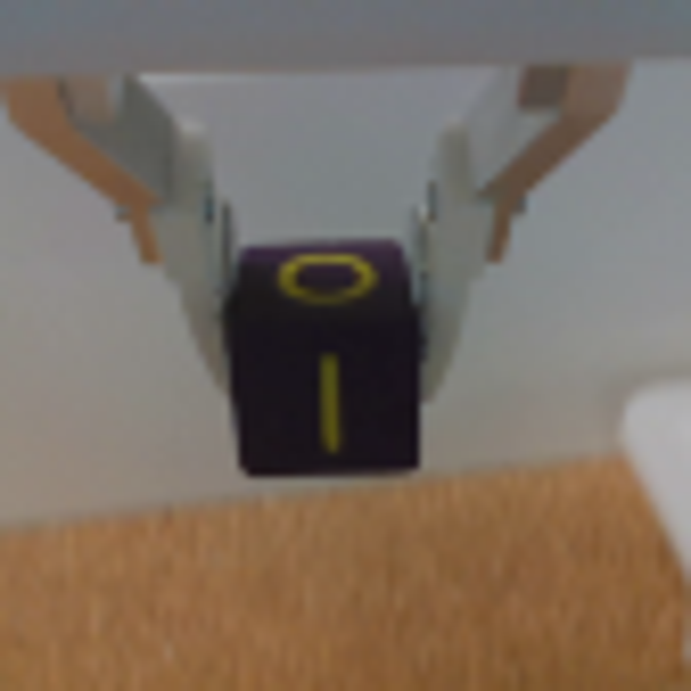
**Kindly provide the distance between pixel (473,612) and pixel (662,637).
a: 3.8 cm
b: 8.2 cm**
b

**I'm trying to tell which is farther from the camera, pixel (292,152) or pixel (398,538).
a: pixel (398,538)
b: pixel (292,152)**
a

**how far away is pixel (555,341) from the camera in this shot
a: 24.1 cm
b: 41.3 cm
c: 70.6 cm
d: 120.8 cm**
b

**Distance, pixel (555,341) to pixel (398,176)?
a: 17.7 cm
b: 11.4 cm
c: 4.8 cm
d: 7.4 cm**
b

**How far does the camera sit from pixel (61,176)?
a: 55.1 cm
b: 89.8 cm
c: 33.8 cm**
c

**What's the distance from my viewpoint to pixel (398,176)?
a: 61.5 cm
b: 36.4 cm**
b

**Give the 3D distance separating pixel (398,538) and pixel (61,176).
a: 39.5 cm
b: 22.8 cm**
b

